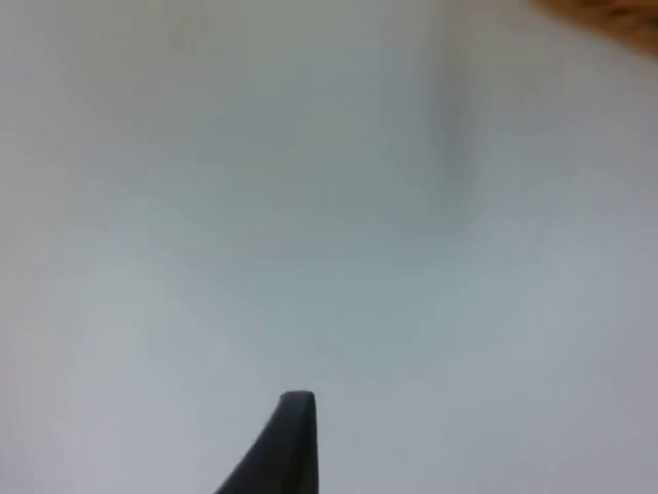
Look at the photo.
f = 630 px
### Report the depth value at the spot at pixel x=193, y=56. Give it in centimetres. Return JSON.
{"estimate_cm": 22.8}

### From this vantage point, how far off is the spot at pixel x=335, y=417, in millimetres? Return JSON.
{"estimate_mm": 257}

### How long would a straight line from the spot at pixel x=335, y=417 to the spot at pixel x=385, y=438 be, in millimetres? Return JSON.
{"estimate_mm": 22}

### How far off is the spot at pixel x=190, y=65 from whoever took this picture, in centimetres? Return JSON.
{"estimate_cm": 22.9}

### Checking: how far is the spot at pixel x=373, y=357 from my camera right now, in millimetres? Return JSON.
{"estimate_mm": 251}

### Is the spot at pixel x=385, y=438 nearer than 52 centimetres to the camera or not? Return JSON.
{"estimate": true}

